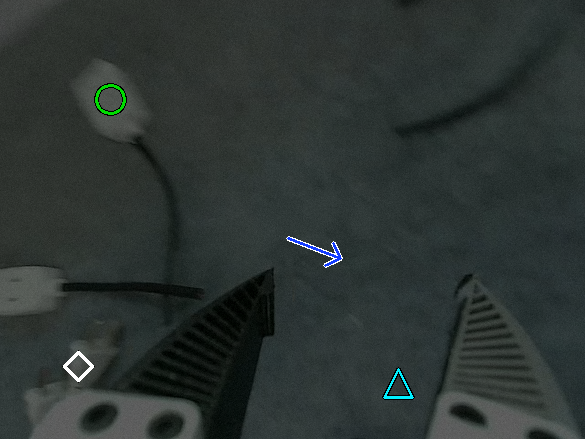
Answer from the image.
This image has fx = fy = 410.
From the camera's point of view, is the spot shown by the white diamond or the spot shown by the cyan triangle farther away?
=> spot shown by the white diamond
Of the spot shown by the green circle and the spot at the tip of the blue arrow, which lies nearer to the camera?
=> spot at the tip of the blue arrow
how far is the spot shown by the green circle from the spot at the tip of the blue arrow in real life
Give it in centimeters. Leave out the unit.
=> 17.6
